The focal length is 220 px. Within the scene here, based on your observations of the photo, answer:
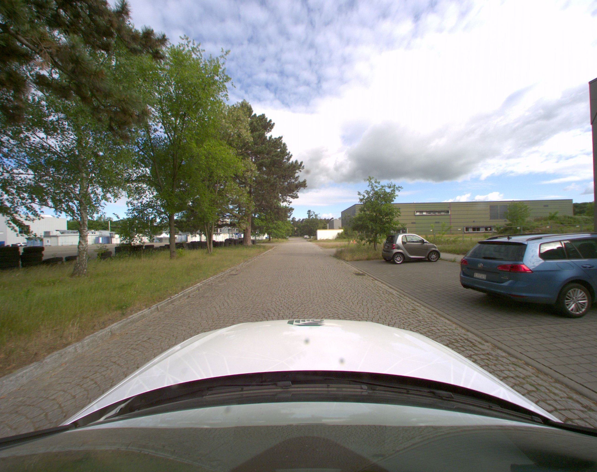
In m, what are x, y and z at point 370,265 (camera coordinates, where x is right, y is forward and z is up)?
(3.49, 11.45, -1.55)

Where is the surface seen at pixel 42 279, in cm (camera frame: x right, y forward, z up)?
(-827, 709, -140)

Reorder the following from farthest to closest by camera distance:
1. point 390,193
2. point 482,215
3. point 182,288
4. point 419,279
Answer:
point 482,215 > point 390,193 > point 419,279 > point 182,288

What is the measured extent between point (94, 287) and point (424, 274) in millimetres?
9872

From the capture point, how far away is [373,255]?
14.0 metres

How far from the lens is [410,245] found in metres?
11.6

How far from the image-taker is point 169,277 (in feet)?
24.5

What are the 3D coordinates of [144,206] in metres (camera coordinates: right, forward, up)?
(-9.87, 13.90, 1.76)

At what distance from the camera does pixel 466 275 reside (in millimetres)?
5106

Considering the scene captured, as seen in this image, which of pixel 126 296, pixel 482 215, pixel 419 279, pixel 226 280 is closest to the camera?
pixel 126 296

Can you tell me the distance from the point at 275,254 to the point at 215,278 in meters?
10.3

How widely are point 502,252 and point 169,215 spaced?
1426 cm

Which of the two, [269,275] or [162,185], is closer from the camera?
[269,275]

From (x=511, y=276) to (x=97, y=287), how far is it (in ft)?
28.6

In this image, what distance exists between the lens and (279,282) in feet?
24.1

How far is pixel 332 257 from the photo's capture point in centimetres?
1587

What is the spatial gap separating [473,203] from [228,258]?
78843 mm

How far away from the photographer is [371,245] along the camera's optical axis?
19059mm

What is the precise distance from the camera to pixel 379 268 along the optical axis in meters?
10.3

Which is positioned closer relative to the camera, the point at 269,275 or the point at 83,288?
the point at 83,288

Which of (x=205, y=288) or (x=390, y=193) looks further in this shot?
(x=390, y=193)

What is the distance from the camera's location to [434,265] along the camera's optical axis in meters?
10.3

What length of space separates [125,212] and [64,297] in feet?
40.5
